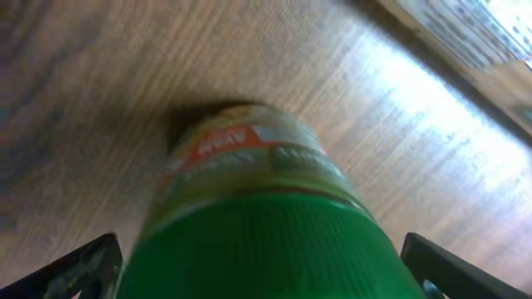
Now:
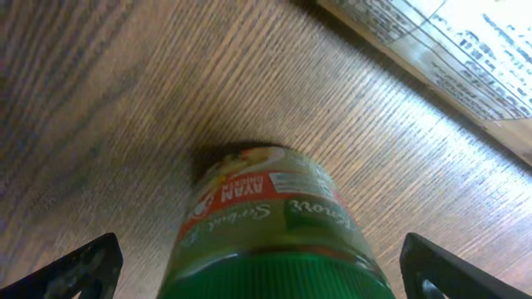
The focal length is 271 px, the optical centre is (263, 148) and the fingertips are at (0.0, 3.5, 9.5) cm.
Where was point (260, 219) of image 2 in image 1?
[243, 165]
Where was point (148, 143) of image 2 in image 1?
[117, 104]
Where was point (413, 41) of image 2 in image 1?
out of view
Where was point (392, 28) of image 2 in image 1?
out of view
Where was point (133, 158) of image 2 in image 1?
[101, 122]
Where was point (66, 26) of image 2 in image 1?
out of view
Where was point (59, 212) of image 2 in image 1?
[19, 189]
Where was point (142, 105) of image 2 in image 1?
[108, 60]
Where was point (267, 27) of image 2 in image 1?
out of view
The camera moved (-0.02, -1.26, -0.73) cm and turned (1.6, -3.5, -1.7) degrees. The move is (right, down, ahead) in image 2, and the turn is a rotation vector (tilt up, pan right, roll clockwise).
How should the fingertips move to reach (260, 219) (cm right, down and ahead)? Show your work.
Same point in image 1: (243, 165)
Lens distortion: small
Corrected for the turn = (243, 165) rotated by (-1.6, 3.5, 1.7) degrees = (259, 172)
Parallax in y = 172 − 219 = -47 px
Pixels from centre = 172 − 148 = 24 px
Depth = (focal length × move down − pixels from centre × move ahead) ÷ parallax = (271 × (-1.26) − 24 × (-0.73)) ÷ (-47) = (-341.46 − (-17.52)) ÷ (-47) = -323.94 ÷ (-47) = 6.9 cm
Right of the camera = (x − centre x) × depth ÷ focal length = (260 − 263) × 6.9 ÷ 271 = -0.1 cm
Down from the camera = (y − centre y) × depth ÷ focal length = (219 − 148) × 6.9 ÷ 271 = 1.8 cm
Offset = (right, down, depth) − fingertips = (-0.1, 1.8, 6.9) − (0.0, 3.5, 9.5) = (-0.1, -1.7, -2.6) cm
Would closing now pinch that exact spot? no
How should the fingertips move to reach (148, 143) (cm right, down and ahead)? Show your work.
Same point in image 1: (117, 104)
Lens distortion: small
Corrected for the turn = (117, 104) rotated by (-1.6, 3.5, 1.7) degrees = (139, 109)
Parallax in y = 109 − 143 = -34 px
Pixels from centre = 109 − 148 = -39 px
Depth = (focal length × move down − pixels from centre × move ahead) ÷ parallax = (271 × (-1.26) − (-39) × (-0.73)) ÷ (-34) = (-341.46 − 28.47) ÷ (-34) = -369.93 ÷ (-34) = 10.9 cm
Right of the camera = (x − centre x) × depth ÷ focal length = (148 − 263) × 10.9 ÷ 271 = -4.6 cm
Down from the camera = (y − centre y) × depth ÷ focal length = (143 − 148) × 10.9 ÷ 271 = -0.2 cm
Offset = (right, down, depth) − fingertips = (-4.6, -0.2, 10.9) − (0.0, 3.5, 9.5) = (-4.6, -3.7, 1.4) cm
Would closing now pinch that exact spot? no
